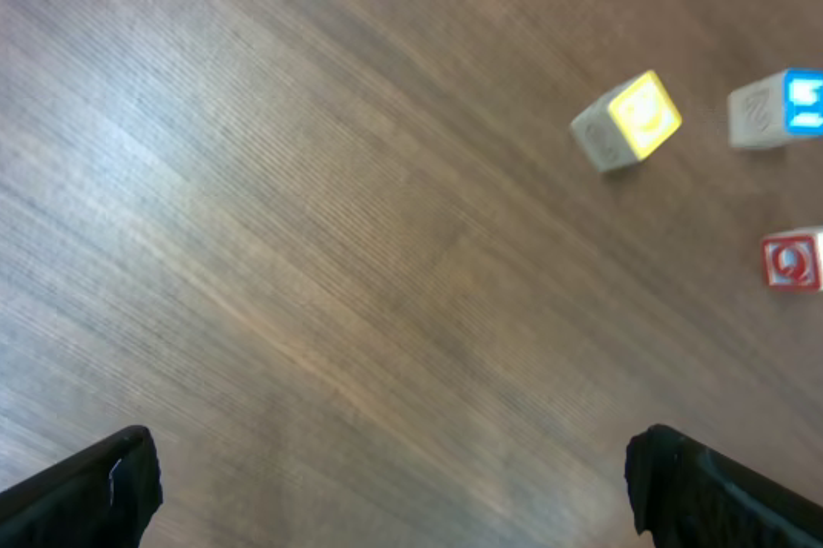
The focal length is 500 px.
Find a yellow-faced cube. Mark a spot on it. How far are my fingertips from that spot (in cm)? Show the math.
Where the fingertips would meet: pixel (398, 453), depth ≈ 9.5 cm
Yellow-faced cube: pixel (644, 114), depth ≈ 22.3 cm
Ahead = object depth - fingertip depth = 22.3 - 9.5 = 12.8 cm
Right of the fingertips ≈ 10.9 cm
Down from the fingertips ≈ -10.7 cm
Straight-line distance = √(ahead² + right² + down²) = √(12.8² + 10.9² + (-10.7)²) = 19.9 cm
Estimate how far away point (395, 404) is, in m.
0.22
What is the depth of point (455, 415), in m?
0.23
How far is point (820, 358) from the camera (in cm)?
29.5
